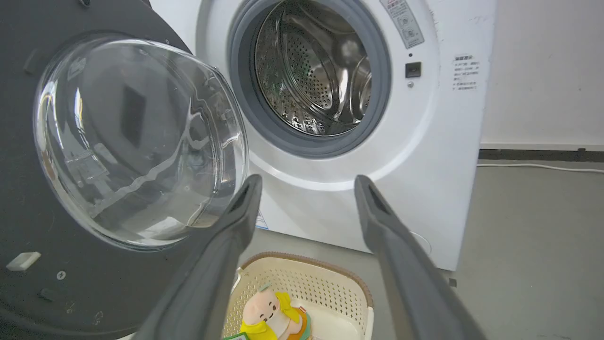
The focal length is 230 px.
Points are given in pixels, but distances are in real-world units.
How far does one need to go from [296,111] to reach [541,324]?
0.794 m

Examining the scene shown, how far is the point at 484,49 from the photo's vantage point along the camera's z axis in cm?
28.4

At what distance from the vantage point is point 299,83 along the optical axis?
0.808 m

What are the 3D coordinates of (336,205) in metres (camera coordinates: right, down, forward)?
(0.086, 0.090, 0.557)

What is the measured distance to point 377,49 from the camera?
0.353 meters

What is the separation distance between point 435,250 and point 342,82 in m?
0.561

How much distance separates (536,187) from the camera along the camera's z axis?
687 mm

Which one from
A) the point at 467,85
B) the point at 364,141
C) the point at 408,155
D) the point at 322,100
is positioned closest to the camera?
the point at 467,85

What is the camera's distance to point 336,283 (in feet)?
1.565

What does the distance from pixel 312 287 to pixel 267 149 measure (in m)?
0.343

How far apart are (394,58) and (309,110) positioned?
0.508 m

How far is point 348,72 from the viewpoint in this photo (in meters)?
0.747

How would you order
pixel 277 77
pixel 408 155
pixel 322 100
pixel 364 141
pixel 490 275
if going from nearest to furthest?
pixel 408 155
pixel 364 141
pixel 490 275
pixel 277 77
pixel 322 100

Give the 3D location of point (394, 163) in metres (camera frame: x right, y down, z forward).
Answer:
(0.177, -0.008, 0.436)

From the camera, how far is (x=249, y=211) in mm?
90

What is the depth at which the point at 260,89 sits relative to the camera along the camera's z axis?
0.580 m

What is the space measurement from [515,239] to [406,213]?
1.155ft

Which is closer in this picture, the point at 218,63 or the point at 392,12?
the point at 392,12

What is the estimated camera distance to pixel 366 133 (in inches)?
17.31

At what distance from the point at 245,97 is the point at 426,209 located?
1.475ft

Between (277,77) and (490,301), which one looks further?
(277,77)

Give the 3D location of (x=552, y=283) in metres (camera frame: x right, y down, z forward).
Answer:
(0.545, 0.250, 0.466)

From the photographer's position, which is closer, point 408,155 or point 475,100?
point 475,100
